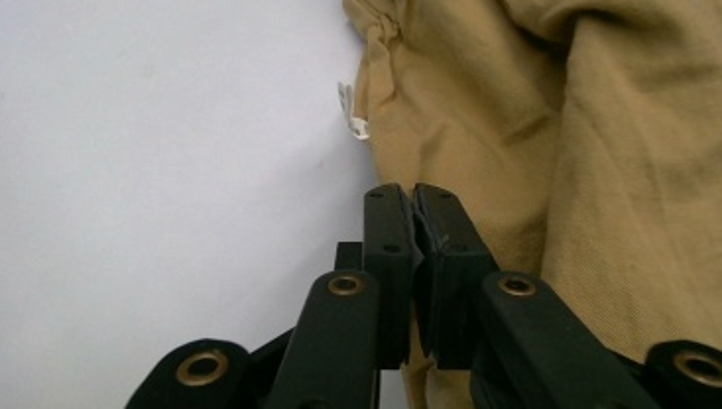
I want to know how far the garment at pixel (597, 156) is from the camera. around 0.118 metres
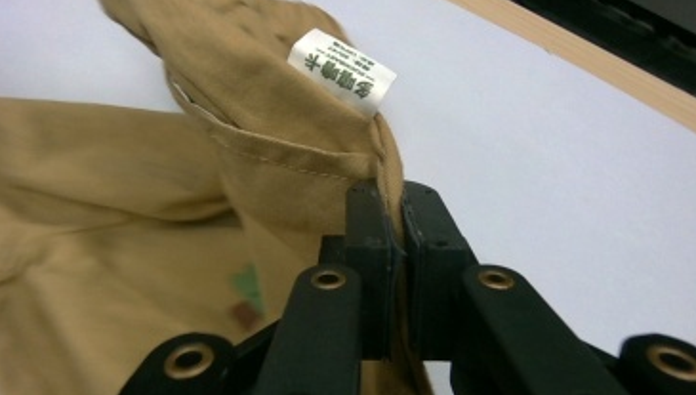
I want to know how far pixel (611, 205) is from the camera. around 0.247 metres
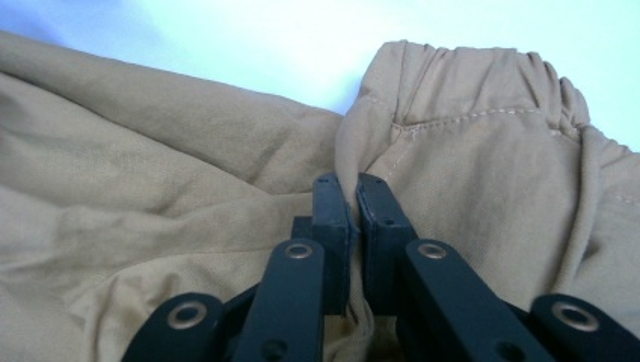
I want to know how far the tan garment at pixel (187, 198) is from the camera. around 0.125 metres
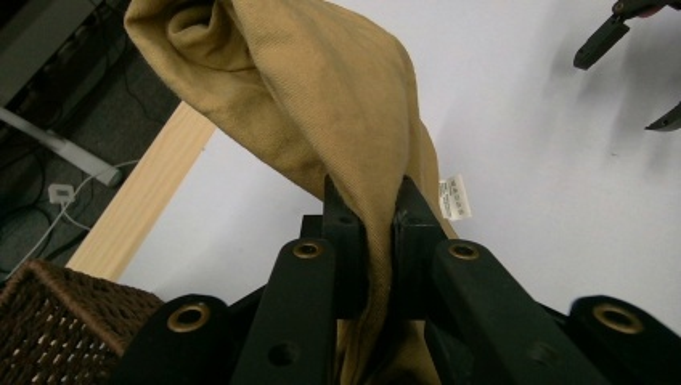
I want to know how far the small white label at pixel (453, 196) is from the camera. around 0.303 metres
